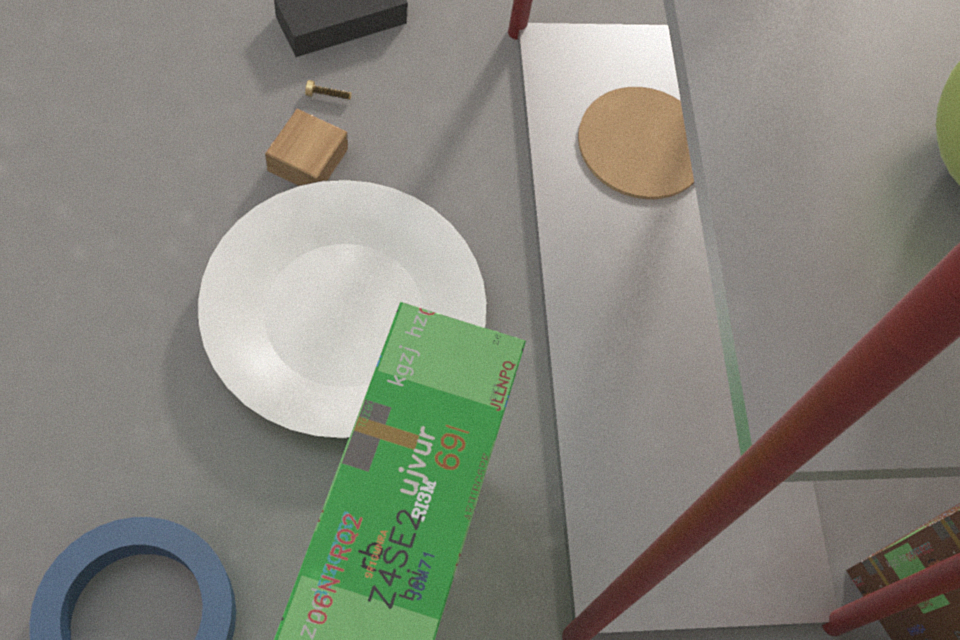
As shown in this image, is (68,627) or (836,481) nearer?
(68,627)

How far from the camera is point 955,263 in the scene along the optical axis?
21.1cm

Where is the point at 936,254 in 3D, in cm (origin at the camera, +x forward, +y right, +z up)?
(37.8, 16.2, 2.3)

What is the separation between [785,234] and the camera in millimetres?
376

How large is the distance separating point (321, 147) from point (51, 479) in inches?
10.82

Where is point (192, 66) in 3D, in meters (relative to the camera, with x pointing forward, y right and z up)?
(0.776, -0.209, 0.184)

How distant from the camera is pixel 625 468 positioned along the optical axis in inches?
26.20

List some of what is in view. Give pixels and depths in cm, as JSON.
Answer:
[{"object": "block", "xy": [306, 150], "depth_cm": 72.7}, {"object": "plate", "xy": [326, 296], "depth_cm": 70.4}]

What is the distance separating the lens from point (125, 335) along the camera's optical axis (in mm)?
683

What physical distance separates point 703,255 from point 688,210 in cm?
3.6

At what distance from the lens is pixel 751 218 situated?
1.237 feet

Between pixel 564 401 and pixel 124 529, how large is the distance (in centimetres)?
27.4

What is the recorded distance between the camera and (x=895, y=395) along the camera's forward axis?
353 millimetres

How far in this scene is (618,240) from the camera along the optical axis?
2.413 ft

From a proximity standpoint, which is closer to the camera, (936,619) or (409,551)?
(409,551)

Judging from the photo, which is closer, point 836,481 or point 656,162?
point 836,481

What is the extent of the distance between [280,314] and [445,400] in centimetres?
26.0

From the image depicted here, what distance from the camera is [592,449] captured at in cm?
66.9
